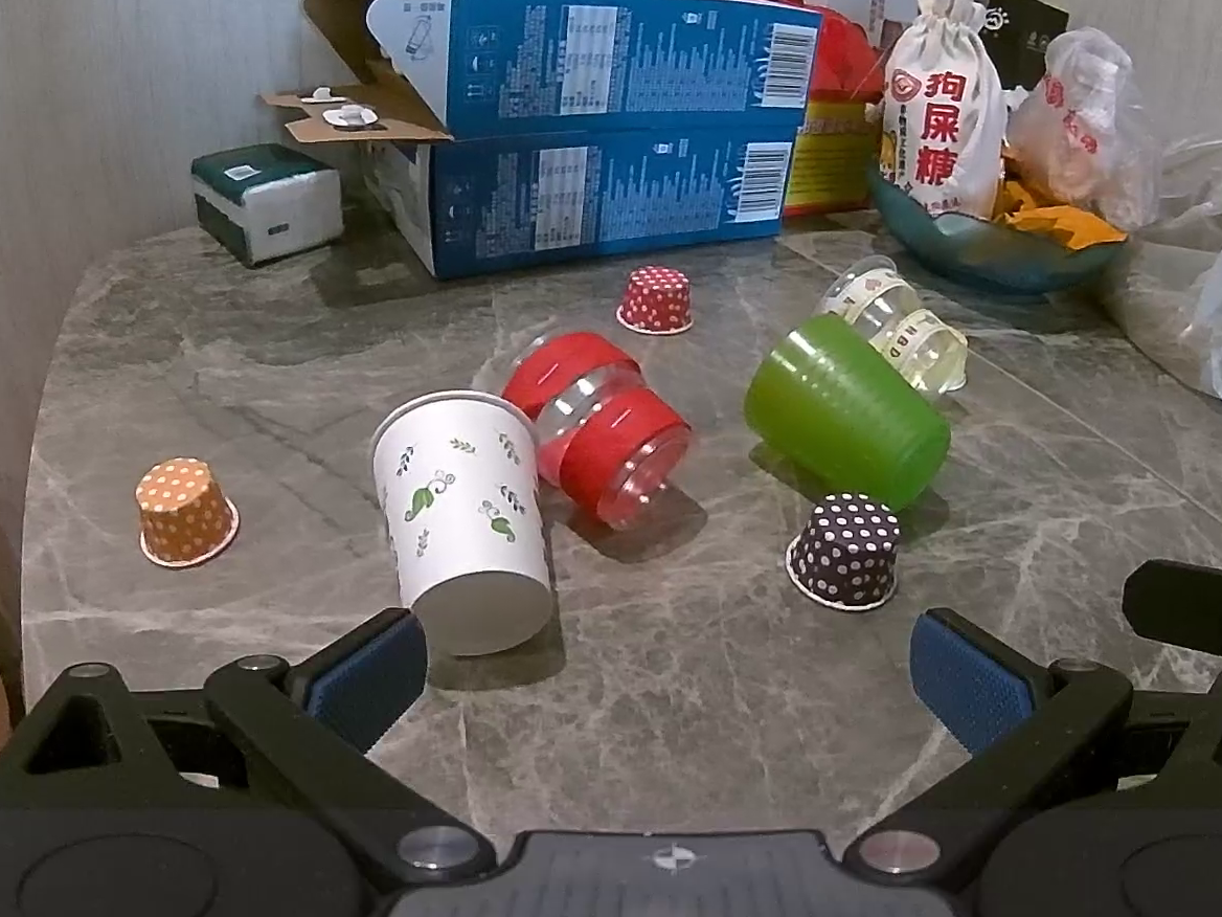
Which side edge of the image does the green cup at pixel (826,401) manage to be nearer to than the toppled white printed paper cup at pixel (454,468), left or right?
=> right
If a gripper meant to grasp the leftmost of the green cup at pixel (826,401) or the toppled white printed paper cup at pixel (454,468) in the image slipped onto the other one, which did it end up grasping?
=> the green cup
